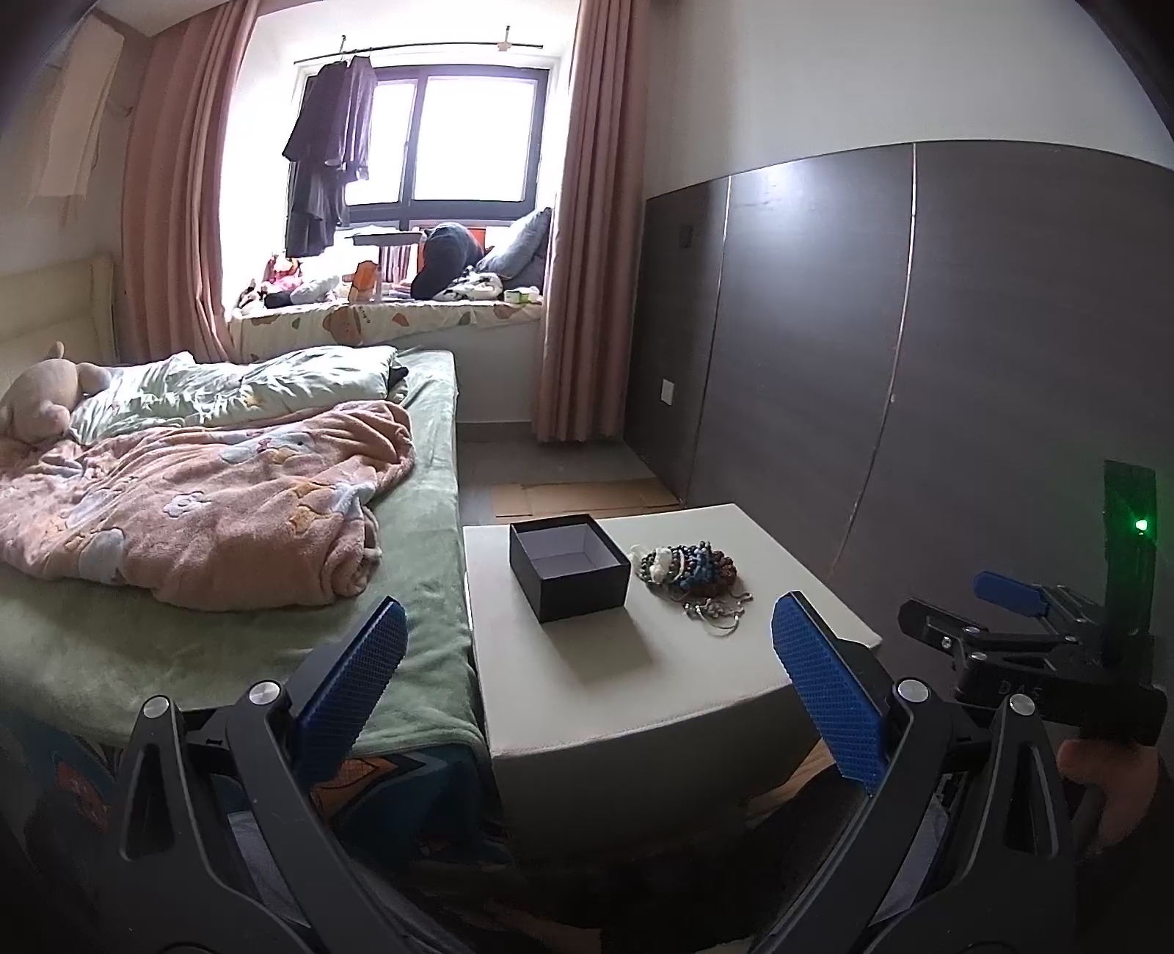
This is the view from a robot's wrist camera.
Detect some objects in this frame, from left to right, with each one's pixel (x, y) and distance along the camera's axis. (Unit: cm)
bed: [271, 333]; 163.4 cm
dark hanging clothes: [328, 143]; 150.9 cm
cardboard sheet: [512, 503]; 161.6 cm
gray pillow: [527, 235]; 205.5 cm
black open box: [564, 566]; 55.6 cm
pink curtain: [582, 379]; 197.0 cm

